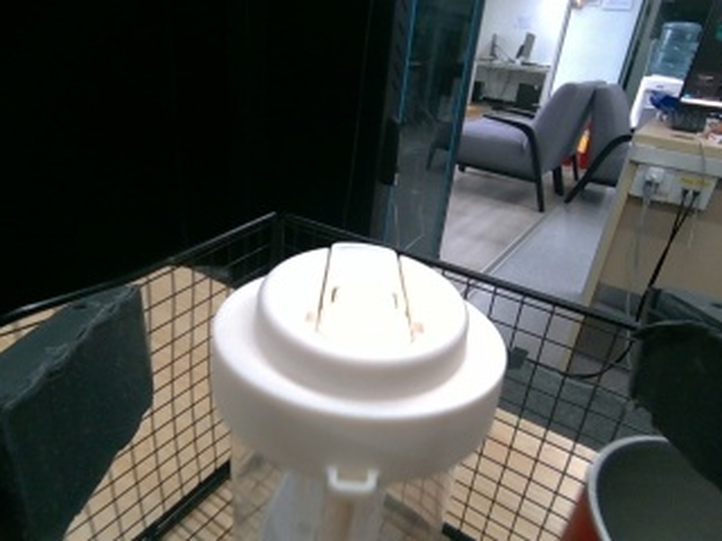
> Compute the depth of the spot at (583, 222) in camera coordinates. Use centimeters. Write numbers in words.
Two hundred seventy-seven centimetres.
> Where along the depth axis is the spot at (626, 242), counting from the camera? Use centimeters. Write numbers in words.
One hundred thirty-one centimetres.
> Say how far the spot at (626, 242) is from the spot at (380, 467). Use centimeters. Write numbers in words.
One hundred thirty-nine centimetres.
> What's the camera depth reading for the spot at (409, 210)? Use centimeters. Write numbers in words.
One hundred seventy centimetres.
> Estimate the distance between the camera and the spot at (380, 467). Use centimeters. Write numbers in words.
Eleven centimetres.
